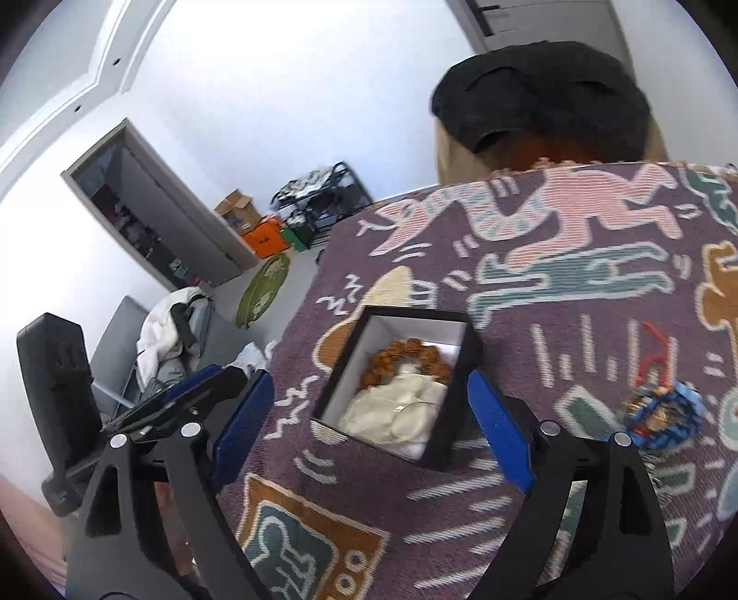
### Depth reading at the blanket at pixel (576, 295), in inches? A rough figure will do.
8

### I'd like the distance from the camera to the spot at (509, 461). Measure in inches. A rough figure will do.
3

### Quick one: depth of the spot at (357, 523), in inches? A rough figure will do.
7

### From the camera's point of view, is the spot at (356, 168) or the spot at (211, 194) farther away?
spot at (211, 194)

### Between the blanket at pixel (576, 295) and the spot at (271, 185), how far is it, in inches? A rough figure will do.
89

